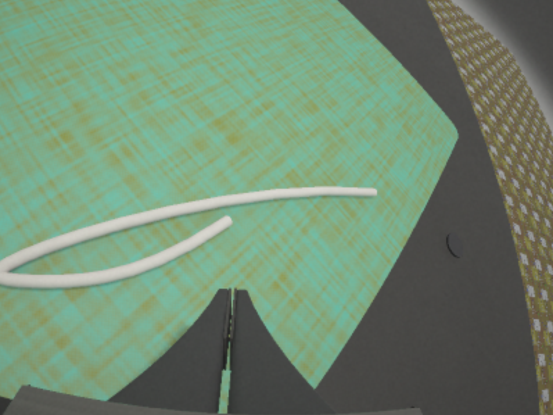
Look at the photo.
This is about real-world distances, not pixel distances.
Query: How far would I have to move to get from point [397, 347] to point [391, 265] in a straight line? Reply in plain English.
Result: The vector from point [397, 347] to point [391, 265] has a length of 49 mm.
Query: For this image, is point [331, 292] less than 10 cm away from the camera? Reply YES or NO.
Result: NO
